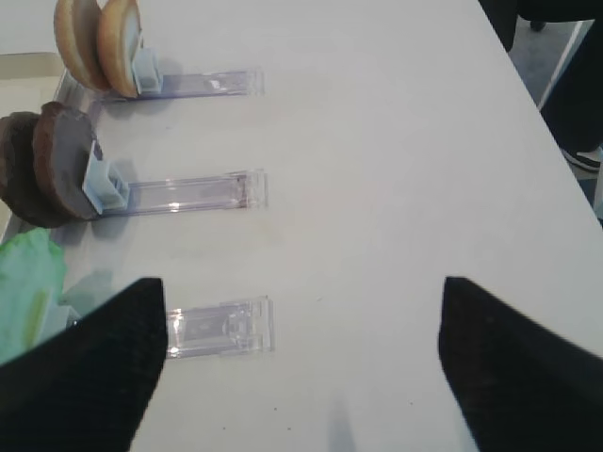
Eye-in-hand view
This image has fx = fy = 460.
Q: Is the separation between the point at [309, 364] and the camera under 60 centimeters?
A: Yes.
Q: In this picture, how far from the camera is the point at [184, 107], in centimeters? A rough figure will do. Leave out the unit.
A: 43
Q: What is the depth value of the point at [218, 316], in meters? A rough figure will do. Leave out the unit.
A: 0.30
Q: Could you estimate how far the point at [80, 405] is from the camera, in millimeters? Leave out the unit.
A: 78
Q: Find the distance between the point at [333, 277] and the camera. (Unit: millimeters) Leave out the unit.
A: 323
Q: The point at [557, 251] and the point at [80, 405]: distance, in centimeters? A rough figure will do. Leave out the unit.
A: 35
